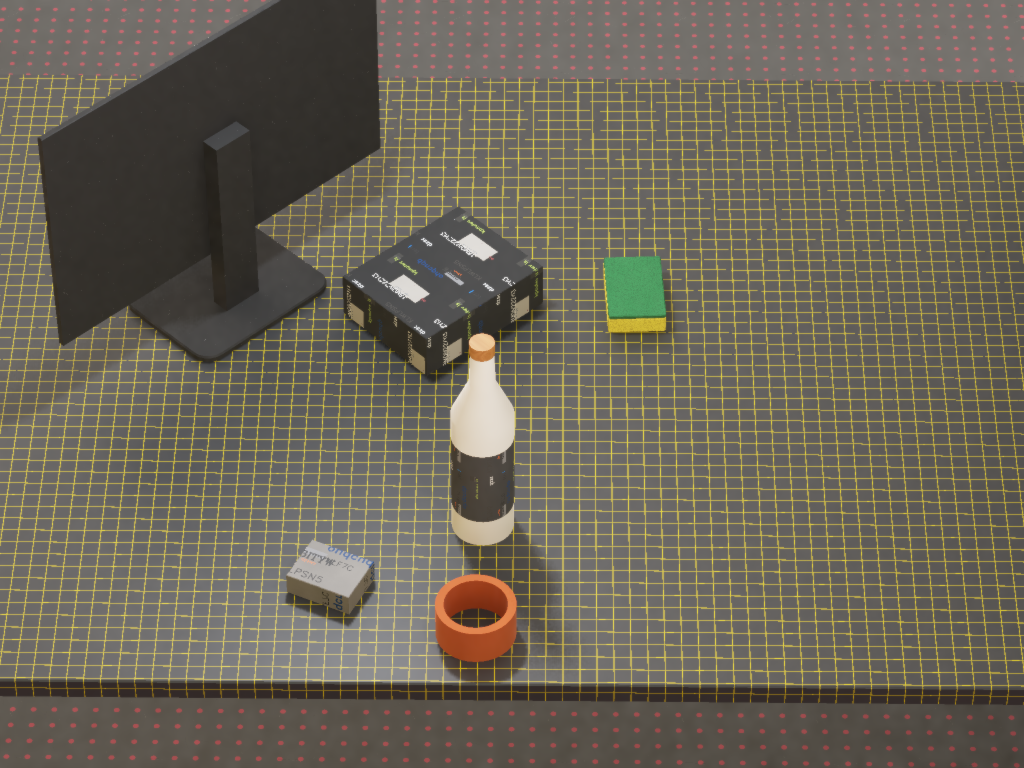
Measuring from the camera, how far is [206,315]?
5.05 meters

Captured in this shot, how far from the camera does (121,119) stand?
4.75 metres

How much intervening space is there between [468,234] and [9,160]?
0.66 m

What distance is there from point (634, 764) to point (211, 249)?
3.585ft

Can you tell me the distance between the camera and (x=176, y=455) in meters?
4.88

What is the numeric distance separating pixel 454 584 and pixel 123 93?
0.71 meters

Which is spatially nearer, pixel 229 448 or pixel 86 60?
pixel 229 448

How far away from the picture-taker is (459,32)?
6.82 meters

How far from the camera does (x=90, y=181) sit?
15.638ft

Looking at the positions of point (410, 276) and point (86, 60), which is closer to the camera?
point (410, 276)

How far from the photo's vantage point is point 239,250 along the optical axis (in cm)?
501.1

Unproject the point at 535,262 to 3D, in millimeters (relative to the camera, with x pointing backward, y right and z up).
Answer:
(-5045, 30, 156)

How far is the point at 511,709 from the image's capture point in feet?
18.68

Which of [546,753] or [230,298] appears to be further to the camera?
[546,753]

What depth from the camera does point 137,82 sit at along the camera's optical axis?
4.74 metres

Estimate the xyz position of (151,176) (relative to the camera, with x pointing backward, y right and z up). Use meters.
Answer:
(-4.848, -0.443, 0.255)

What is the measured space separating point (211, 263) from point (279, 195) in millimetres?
127
